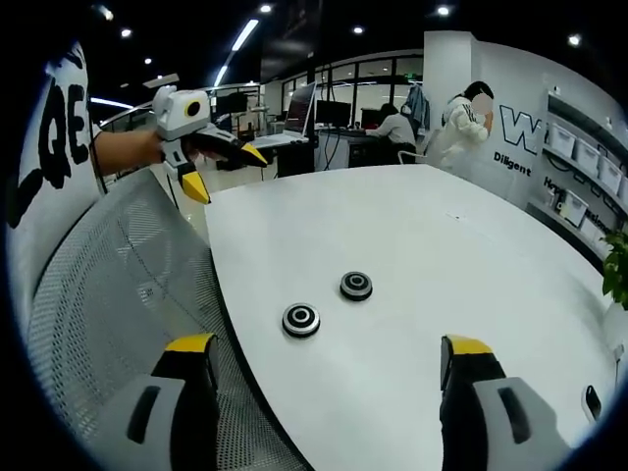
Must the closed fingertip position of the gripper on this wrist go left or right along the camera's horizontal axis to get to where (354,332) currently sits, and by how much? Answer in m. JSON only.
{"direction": "right", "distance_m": 0.033}

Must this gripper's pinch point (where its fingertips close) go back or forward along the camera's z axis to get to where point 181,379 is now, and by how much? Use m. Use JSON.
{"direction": "back", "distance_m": 0.069}

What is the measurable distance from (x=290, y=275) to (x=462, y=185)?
920mm

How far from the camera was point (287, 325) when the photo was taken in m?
0.212

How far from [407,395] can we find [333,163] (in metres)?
2.339

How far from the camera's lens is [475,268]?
12.70 inches

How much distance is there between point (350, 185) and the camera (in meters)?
0.635

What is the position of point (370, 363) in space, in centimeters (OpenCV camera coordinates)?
(5.0, 13.2, 19.1)

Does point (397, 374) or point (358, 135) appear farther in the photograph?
point (358, 135)

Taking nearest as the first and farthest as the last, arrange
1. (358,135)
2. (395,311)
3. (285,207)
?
(395,311), (285,207), (358,135)

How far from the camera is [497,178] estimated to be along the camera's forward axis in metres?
1.082

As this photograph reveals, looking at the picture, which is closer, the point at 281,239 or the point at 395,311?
the point at 395,311

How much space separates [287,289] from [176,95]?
0.317 meters

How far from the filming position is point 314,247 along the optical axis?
14.14 inches

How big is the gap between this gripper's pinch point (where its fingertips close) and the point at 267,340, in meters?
0.120

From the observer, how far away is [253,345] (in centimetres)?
20.2

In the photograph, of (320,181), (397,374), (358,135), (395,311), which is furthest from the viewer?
(358,135)

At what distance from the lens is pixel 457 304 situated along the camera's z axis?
0.253 m

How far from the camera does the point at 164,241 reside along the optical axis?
9.08 inches

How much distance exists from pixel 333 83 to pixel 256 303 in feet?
16.425

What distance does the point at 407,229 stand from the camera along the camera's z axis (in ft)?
1.407

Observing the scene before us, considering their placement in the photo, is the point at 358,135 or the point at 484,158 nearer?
the point at 484,158

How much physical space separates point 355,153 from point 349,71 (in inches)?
110.99

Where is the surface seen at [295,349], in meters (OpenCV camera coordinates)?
(-0.030, 0.120, 0.203)

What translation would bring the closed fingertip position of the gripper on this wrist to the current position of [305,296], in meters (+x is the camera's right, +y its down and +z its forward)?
(-0.028, 0.014, 0.143)

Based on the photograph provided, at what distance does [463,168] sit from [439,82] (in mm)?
1273

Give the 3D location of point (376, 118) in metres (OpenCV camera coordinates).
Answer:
(0.861, -1.992, 2.893)
